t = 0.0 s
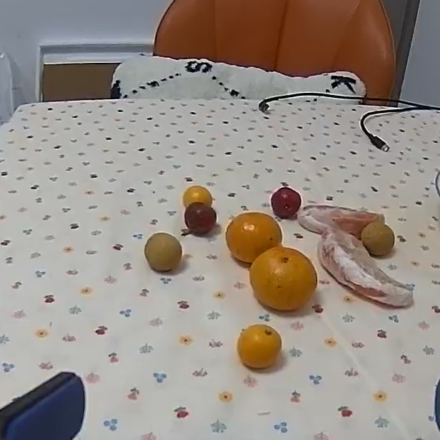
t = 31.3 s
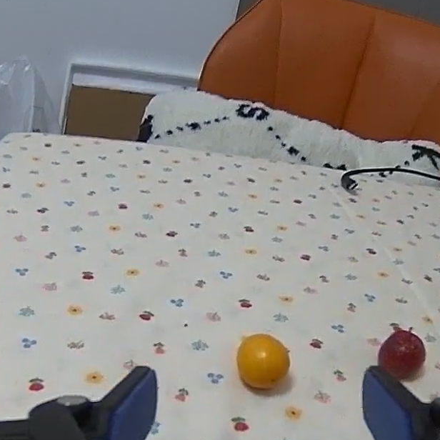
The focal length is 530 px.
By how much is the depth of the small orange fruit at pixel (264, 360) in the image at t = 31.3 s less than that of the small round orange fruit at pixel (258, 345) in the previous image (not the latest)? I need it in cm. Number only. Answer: 6.5
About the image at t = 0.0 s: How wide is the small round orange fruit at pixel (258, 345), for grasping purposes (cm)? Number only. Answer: 2.6
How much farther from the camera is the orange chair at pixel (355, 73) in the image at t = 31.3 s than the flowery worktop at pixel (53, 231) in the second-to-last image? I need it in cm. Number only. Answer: 47.7
